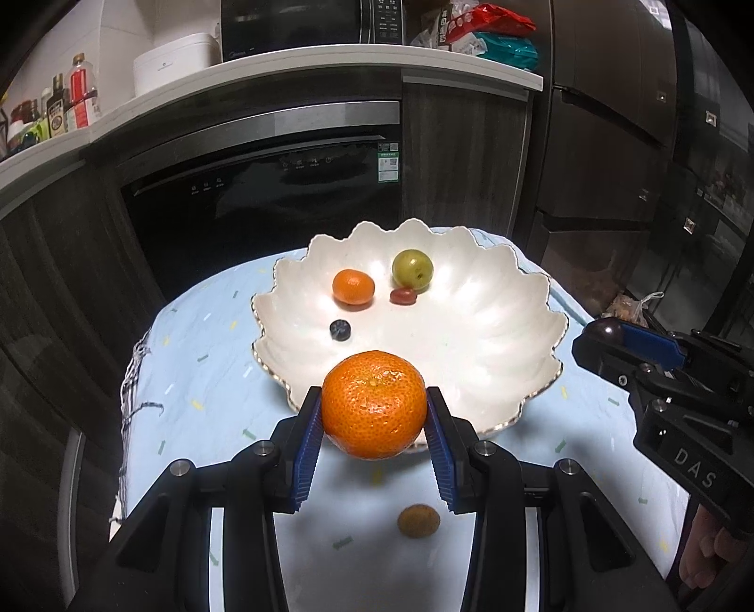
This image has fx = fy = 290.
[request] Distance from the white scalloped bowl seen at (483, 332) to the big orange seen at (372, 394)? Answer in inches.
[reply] About 9 in apart.
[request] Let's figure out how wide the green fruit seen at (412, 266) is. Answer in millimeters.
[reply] The green fruit seen at (412, 266): about 47 mm.
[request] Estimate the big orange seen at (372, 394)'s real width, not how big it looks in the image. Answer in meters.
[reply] 0.04 m, roughly.
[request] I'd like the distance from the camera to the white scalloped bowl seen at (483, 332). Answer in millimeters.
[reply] Depth: 290 mm.
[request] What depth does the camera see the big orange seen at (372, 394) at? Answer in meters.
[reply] 0.10 m, roughly.
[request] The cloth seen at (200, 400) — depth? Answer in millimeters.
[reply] The camera is 241 mm from the cloth seen at (200, 400).
